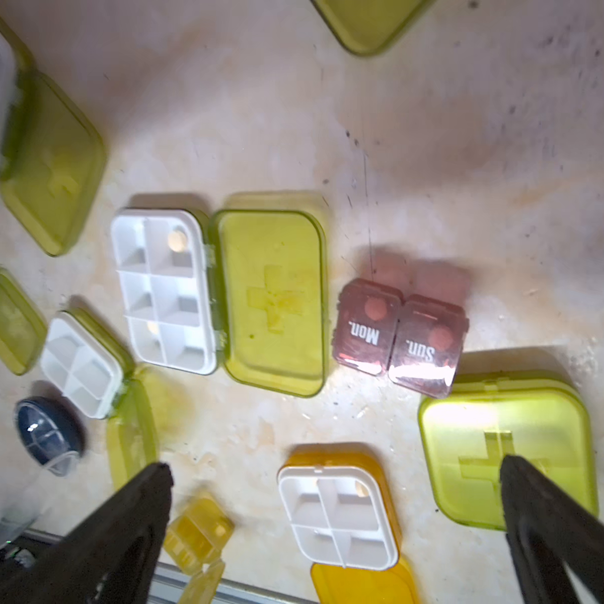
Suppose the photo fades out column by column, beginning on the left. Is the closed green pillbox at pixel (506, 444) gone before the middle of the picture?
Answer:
no
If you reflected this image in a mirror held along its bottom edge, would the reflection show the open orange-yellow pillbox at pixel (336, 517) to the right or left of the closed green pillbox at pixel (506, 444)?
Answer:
left
